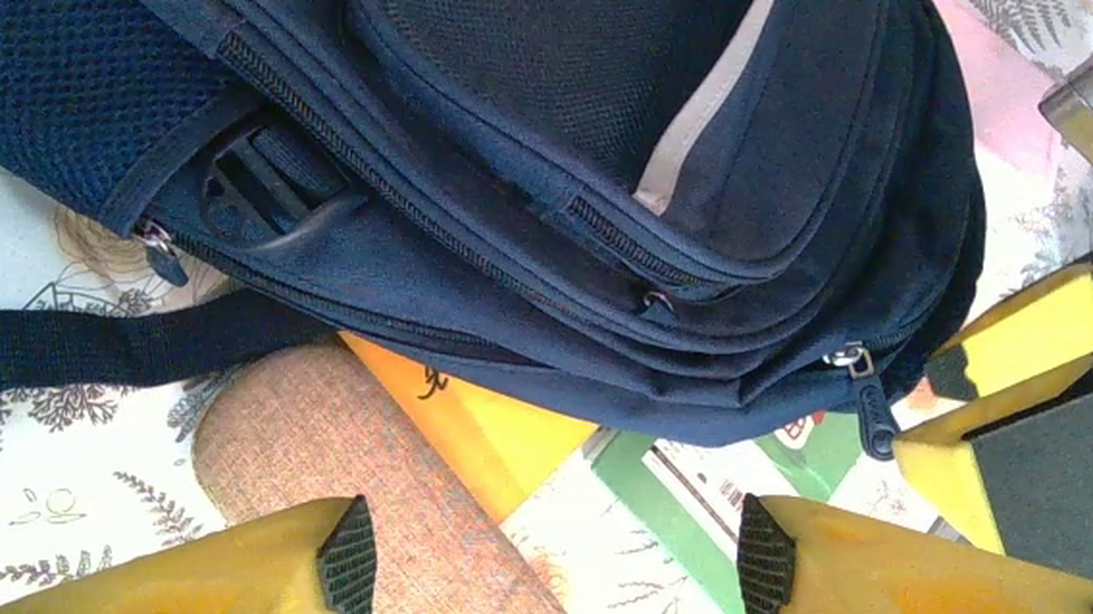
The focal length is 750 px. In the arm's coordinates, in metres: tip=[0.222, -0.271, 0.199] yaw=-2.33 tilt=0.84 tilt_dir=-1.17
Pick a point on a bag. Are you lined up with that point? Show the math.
Bag: pixel (557, 47)
Where the gripper would land, going straight down: (342, 507)
Offset right in the image: about 0.037 m
Offset up in the image: about 0.126 m
Image right, in the arm's axes = (cos(yaw), sin(yaw)) = (cos(-2.33), sin(-2.33)) = (-0.688, -0.725)
Image up, in the arm's axes = (-sin(yaw), cos(yaw)) = (0.725, -0.688)
Move = offset right * image right + offset up * image up = 0.037 * (-0.688, -0.725) + 0.126 * (0.725, -0.688) = (0.066, -0.114) m
Goal = tip + move = (0.222, -0.271) + (0.066, -0.114) = (0.288, -0.385) m
Length of the move = sqrt(0.066^2 + (-0.114)^2) = 0.132 m
Lined up (within 0.02 m)? 0.132 >= 0.02, so no
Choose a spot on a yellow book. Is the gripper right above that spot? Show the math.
Yellow book: pixel (470, 430)
Where the gripper would land, going straight down: (342, 507)
Offset right in the image: about 0.040 m
Offset up in the image: about 0.026 m
Image right, in the arm's axes = (cos(yaw), sin(yaw)) = (cos(-2.33), sin(-2.33)) = (-0.688, -0.725)
Image up, in the arm's axes = (-sin(yaw), cos(yaw)) = (0.725, -0.688)
Move = offset right * image right + offset up * image up = 0.040 * (-0.688, -0.725) + 0.026 * (0.725, -0.688) = (-0.009, -0.047) m
Goal = tip + move = (0.222, -0.271) + (-0.009, -0.047) = (0.213, -0.318) m
Length of the move = sqrt((-0.009)^2 + (-0.047)^2) = 0.048 m
Lined up (within 0.02 m)? 0.048 >= 0.02, so no
